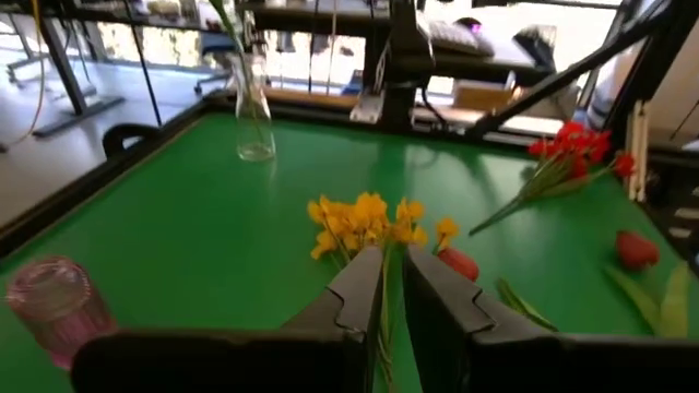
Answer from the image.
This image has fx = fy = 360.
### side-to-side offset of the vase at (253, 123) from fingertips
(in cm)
Roughly 15.3 centimeters to the left.

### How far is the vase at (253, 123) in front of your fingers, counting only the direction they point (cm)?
Roughly 41.5 centimeters ahead of the tips.

